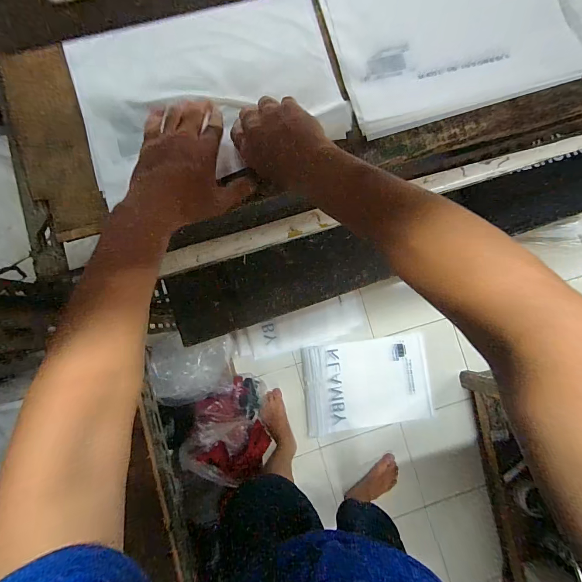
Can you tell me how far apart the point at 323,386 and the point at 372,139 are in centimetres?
92.0

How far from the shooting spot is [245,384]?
115.6 cm

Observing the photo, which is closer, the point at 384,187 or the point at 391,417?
the point at 384,187

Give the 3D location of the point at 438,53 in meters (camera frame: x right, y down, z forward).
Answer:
(0.189, -0.303, 0.433)

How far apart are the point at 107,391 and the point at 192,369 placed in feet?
2.399

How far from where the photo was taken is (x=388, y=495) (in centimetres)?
120.6

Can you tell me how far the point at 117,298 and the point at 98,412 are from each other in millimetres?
90

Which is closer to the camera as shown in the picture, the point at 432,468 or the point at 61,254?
the point at 61,254

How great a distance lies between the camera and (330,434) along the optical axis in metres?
1.193

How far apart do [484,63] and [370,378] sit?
100.7 cm

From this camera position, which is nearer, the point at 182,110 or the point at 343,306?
the point at 182,110

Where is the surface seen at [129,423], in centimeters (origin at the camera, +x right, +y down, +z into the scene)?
(-12.7, 10.5, 27.3)

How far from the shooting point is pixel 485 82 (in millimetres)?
435

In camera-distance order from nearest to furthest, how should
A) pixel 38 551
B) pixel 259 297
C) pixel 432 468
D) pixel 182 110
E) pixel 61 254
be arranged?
pixel 38 551
pixel 182 110
pixel 61 254
pixel 259 297
pixel 432 468

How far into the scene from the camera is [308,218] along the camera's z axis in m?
0.409

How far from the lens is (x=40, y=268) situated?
0.401 m

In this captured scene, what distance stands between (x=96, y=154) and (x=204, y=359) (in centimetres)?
66.7

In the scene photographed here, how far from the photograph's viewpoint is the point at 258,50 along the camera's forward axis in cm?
42.9

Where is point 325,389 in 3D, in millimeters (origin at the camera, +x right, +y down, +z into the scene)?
(121, 344, 1194)

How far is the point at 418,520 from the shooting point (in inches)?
46.17

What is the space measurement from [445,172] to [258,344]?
2.998 ft

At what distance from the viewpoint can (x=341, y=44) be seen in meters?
0.429

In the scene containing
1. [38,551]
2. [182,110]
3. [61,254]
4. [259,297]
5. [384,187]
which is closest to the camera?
[38,551]
